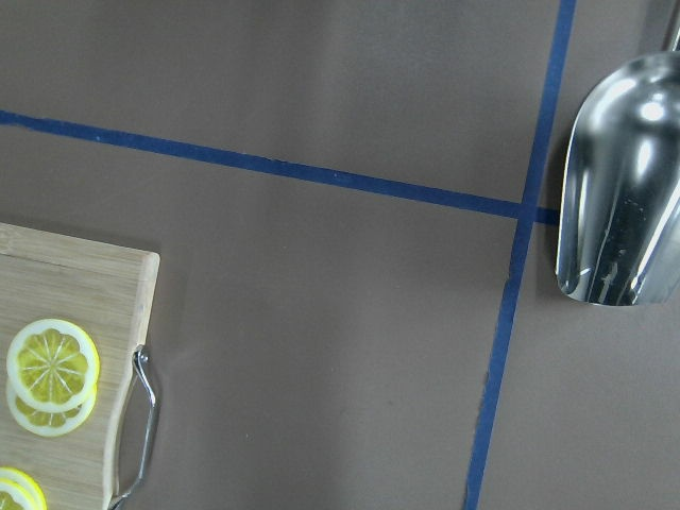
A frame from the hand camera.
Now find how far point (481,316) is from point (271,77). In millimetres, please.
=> Approximately 211 mm
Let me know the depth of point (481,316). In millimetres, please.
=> Approximately 321 mm
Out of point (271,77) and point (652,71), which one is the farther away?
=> Point (271,77)
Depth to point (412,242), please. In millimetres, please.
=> Approximately 323 mm
